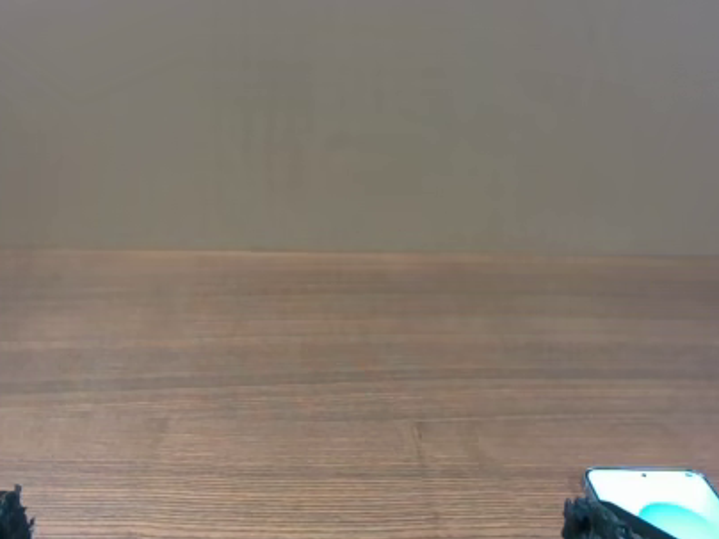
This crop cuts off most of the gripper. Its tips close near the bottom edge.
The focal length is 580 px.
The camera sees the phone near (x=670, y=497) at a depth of 32.1 cm.
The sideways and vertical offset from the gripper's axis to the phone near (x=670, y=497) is 20.3 cm to the right and 15.7 cm down.
